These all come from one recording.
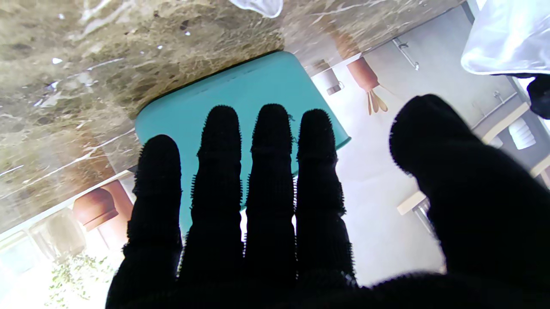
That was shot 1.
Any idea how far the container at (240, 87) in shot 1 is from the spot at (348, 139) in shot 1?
It comes to 0.157m.

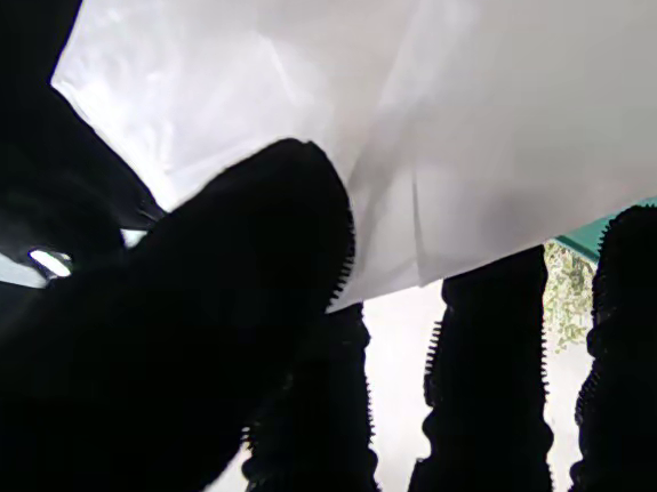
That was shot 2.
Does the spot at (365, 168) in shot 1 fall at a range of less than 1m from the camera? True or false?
True.

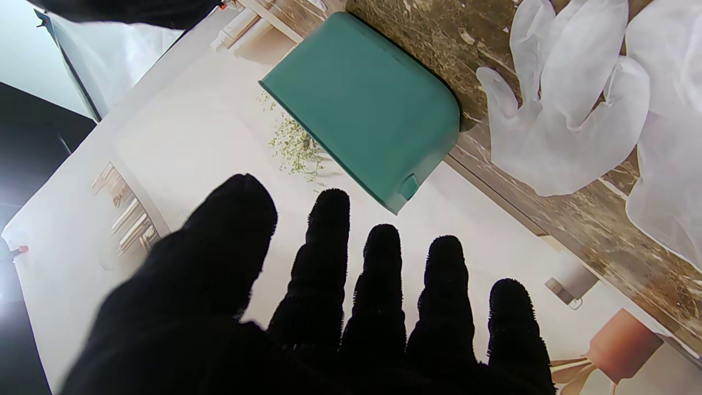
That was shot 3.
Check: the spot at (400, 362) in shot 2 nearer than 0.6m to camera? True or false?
False.

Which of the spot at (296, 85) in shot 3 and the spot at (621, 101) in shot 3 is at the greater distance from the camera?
The spot at (296, 85) in shot 3 is further away.

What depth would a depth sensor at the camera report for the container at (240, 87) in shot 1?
The camera is 0.276m from the container at (240, 87) in shot 1.

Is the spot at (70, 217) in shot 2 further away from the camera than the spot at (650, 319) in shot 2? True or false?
True.

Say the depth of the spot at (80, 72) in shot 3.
2.060m or so.

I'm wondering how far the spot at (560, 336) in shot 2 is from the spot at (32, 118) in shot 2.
The distance is about 0.615m.

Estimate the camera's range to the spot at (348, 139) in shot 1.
Close to 0.315m.

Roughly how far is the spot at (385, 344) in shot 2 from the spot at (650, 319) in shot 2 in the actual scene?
Estimated: 0.815m.

